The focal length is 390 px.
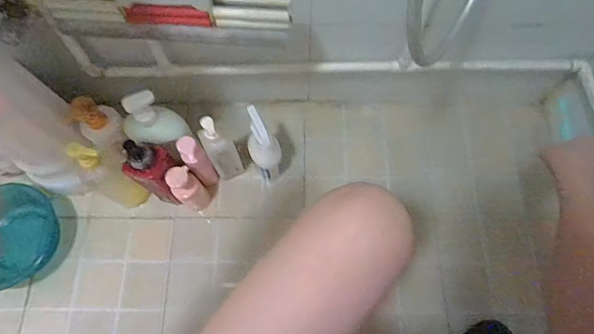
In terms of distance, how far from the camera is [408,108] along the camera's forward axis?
97.6cm

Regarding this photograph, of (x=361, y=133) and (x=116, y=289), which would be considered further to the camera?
(x=361, y=133)

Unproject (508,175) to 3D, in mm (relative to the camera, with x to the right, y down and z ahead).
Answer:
(484, 20, 886)

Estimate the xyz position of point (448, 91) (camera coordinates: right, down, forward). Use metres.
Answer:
(0.366, -0.182, 0.929)

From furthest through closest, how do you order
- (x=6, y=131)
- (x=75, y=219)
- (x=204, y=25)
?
(x=75, y=219), (x=6, y=131), (x=204, y=25)

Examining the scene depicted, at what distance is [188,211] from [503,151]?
75.9cm

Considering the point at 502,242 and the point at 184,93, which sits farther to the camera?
the point at 184,93

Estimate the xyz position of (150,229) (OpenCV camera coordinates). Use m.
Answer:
(-0.327, 0.140, 0.866)

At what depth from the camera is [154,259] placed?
85.1 centimetres

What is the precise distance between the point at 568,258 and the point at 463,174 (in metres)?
0.27

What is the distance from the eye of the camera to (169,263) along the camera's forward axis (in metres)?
0.85

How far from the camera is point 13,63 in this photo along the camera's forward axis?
651mm

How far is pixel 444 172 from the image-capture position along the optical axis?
36.68 inches

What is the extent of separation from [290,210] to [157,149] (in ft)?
1.02

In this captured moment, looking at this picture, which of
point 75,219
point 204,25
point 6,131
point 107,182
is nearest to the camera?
point 204,25

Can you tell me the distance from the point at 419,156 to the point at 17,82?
83.4 centimetres

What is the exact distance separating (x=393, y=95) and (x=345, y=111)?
12.7 centimetres

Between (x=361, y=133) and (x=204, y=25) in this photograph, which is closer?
(x=204, y=25)

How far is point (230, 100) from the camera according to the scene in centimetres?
96.4

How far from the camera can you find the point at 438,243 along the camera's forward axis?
2.846 ft

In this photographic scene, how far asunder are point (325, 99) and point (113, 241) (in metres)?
0.62

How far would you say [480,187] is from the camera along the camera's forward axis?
2.977 feet

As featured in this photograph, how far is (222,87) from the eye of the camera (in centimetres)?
95.1
